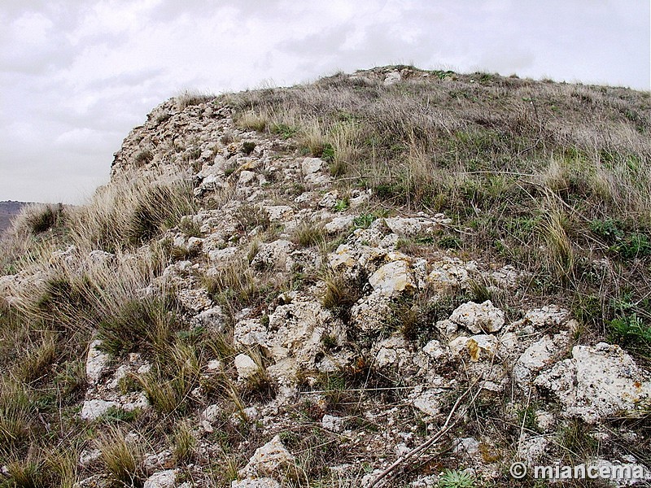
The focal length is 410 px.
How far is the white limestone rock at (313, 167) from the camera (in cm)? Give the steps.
Edge pixels: (301, 166), (322, 166)
Real span ≈ 33.1 cm
Apparent span = 322 - 301 = 21 px
Distance = focal length · real span / apparent span = 410 · 33.1 / 21 = 646.2 cm
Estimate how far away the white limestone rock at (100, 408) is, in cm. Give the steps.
Edge pixels: (80, 412), (117, 405)
Real span ≈ 30.1 cm
Apparent span = √((117 - 80)² + (412 - 405)²) = 38 px
Distance = focal length · real span / apparent span = 410 · 30.1 / 38 = 324.8 cm
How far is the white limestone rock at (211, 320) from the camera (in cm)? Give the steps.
Edge pixels: (191, 321), (226, 321)
Real span ≈ 32.8 cm
Apparent span = 226 - 191 = 35 px
Distance = focal length · real span / apparent span = 410 · 32.8 / 35 = 384.2 cm
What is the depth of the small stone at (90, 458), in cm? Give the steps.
Edge pixels: (79, 462), (99, 450)
Real span ≈ 16.6 cm
Apparent span = √((99 - 79)² + (462 - 450)²) = 23 px
Distance = focal length · real span / apparent span = 410 · 16.6 / 23 = 295.9 cm
